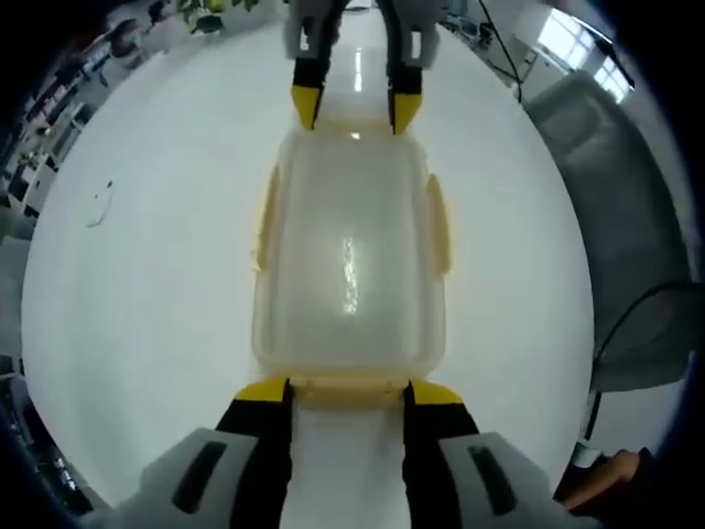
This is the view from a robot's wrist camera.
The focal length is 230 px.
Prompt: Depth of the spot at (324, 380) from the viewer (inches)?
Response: 4.4 in

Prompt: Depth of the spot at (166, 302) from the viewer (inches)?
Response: 5.2 in

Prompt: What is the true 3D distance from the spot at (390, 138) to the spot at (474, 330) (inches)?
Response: 6.5 in

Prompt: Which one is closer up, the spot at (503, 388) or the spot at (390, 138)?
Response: the spot at (503, 388)

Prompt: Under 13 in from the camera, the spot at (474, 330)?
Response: yes

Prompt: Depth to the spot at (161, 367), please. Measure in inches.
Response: 4.7 in

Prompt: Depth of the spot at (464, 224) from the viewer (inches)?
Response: 6.2 in

